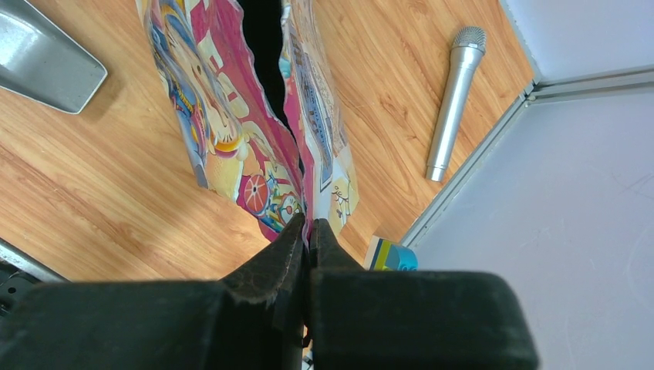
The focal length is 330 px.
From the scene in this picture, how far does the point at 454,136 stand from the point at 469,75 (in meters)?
0.091

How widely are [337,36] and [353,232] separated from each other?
27.0cm

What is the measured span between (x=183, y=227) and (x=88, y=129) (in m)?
0.142

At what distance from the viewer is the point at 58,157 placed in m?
0.330

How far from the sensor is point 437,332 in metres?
0.030

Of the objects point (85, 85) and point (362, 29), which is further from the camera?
point (362, 29)

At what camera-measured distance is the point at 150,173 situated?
1.199ft

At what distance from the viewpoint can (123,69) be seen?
344 mm

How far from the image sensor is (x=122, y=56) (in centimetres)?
34.2

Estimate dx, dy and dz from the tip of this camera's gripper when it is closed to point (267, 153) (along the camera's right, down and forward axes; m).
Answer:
(-0.024, -0.034, 0.028)

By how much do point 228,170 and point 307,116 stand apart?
0.291 feet

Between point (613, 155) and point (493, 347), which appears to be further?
point (613, 155)

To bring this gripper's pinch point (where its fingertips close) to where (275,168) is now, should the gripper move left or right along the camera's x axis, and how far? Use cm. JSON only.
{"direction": "left", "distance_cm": 1.9}

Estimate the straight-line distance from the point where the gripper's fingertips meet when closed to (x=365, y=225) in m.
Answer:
0.348

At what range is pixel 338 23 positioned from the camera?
435mm

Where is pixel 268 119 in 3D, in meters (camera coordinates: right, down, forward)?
(-0.027, -0.031, 0.161)

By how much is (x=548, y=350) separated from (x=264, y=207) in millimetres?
360

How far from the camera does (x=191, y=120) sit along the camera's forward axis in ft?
0.775

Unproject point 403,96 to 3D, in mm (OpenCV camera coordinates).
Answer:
(119, -128, 489)

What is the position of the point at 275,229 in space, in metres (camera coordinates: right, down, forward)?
(-0.026, 0.025, 0.182)

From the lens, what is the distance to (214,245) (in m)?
0.403

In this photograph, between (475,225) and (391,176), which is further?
(475,225)

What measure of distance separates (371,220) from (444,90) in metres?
0.231

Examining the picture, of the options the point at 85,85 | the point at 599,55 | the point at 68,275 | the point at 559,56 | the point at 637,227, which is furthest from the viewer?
the point at 559,56

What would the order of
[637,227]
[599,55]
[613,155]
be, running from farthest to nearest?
[599,55] > [613,155] > [637,227]

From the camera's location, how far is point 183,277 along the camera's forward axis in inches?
15.47

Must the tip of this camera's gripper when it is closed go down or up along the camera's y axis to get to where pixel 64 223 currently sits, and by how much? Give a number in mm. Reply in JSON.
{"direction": "down", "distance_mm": 24}
